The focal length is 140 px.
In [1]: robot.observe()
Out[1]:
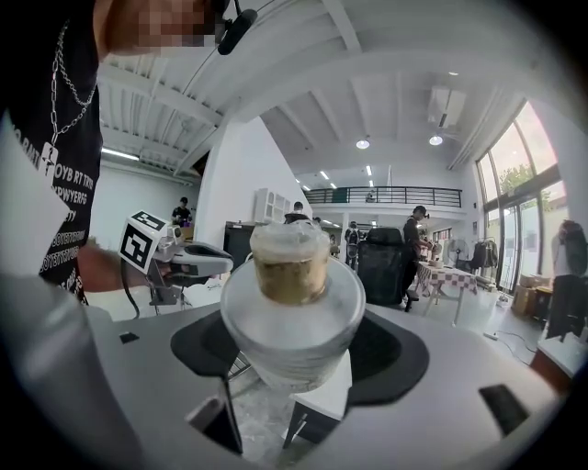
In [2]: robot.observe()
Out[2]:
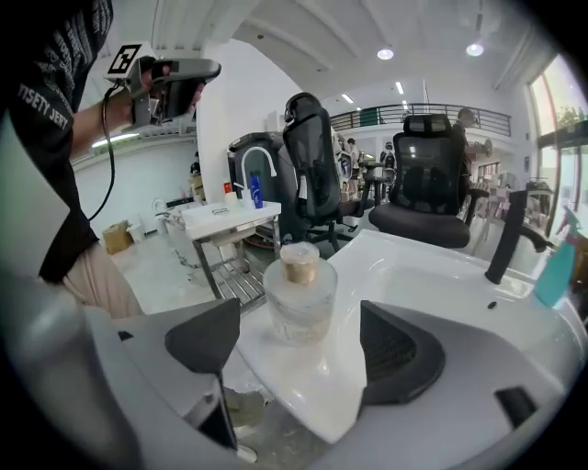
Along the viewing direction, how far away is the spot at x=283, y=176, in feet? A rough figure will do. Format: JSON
{"result_ft": 4}
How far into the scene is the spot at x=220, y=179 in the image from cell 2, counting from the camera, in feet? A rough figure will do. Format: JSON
{"result_ft": 4}
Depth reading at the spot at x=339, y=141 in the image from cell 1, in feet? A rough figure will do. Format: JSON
{"result_ft": 20}
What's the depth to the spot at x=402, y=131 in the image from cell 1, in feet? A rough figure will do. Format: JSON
{"result_ft": 14}
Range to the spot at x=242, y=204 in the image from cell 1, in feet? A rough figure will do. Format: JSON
{"result_ft": 9}
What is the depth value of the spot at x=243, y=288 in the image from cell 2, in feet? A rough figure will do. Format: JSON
{"result_ft": 3}
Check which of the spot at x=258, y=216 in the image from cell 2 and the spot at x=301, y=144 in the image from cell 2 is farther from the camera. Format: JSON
{"result": "spot at x=301, y=144 in the image from cell 2"}
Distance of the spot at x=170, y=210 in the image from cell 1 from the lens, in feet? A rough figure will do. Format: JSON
{"result_ft": 11}
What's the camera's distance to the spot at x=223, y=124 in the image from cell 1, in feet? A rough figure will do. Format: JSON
{"result_ft": 5}
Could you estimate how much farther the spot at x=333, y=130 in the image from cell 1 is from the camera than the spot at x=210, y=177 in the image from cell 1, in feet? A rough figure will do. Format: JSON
{"result_ft": 14}
